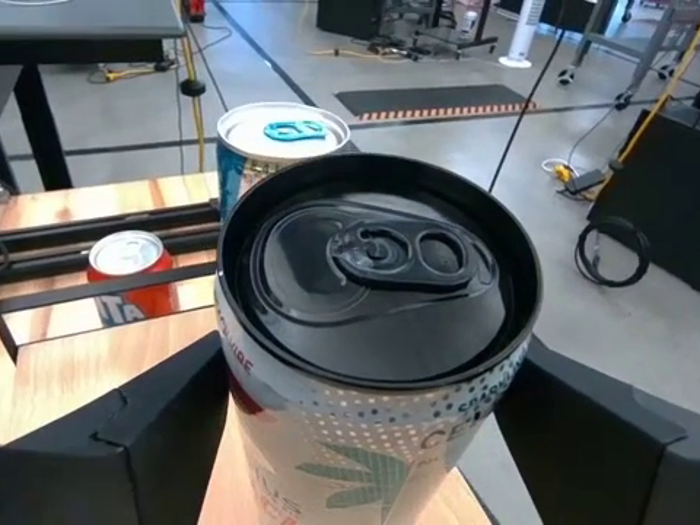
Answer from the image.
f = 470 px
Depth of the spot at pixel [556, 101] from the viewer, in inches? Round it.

140

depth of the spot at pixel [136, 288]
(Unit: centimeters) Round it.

25

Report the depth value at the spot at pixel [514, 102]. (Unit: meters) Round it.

3.44

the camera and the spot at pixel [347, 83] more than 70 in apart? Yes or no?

yes

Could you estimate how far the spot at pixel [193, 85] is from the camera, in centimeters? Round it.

112

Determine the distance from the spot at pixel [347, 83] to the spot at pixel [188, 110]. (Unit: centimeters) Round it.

119

